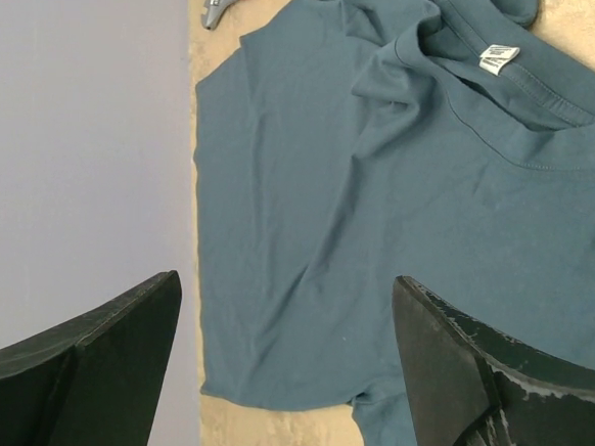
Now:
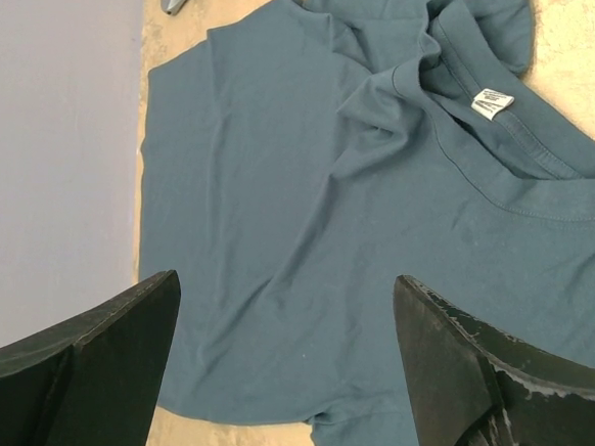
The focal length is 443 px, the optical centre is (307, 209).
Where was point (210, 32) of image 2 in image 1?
[242, 38]
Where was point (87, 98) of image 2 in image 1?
[143, 116]
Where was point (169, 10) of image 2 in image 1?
[208, 26]
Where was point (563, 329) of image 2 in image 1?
[594, 286]
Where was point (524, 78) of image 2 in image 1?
[533, 28]
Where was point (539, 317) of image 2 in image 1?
[567, 276]
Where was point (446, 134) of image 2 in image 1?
[457, 97]
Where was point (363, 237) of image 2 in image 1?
[389, 214]
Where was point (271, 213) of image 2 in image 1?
[306, 201]
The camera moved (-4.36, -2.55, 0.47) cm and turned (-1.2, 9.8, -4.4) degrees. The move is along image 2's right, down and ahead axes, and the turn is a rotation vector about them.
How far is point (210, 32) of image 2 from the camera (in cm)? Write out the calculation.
Same point in image 1: (242, 38)
Lens distortion: small
With the camera's turn undone = (242, 38) rotated by (1.2, -9.8, 4.4) degrees = (176, 13)
Shift in x = 176 - 210 = -34 px
Pixels from centre = 176 - 307 = -131 px
Depth = (focal length * move right - pixels from centre * move ahead) / shift = (443 * (-4.36) - (-131) * 0.47) / (-34) = (-1931.48 - (-61.57)) / (-34) = -1869.91 / (-34) = 55.0 cm
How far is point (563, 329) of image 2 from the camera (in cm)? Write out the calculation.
Same point in image 1: (594, 286)
Lens distortion: small
With the camera's turn undone = (594, 286) rotated by (1.2, -9.8, 4.4) degrees = (490, 287)
Shift in x = 490 - 563 = -73 px
Pixels from centre = 490 - 307 = 183 px
Depth = (focal length * move right - pixels from centre * move ahead) / shift = (443 * (-4.36) - 183 * 0.47) / (-73) = (-1931.48 - 86.01) / (-73) = -2017.49 / (-73) = 27.6 cm
